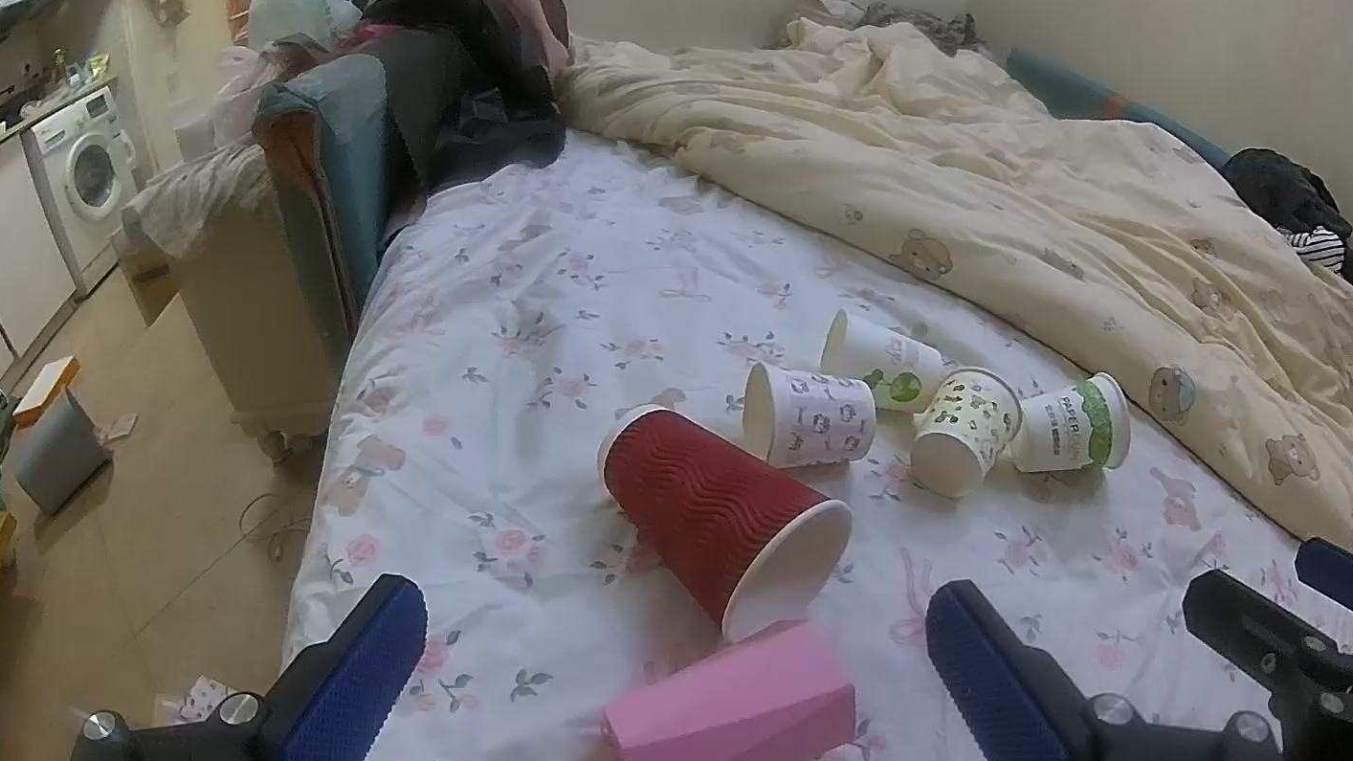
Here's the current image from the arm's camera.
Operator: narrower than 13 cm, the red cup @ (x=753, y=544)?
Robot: Yes
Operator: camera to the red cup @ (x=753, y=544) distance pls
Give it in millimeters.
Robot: 244 mm
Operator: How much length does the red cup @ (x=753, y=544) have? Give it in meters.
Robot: 0.134 m
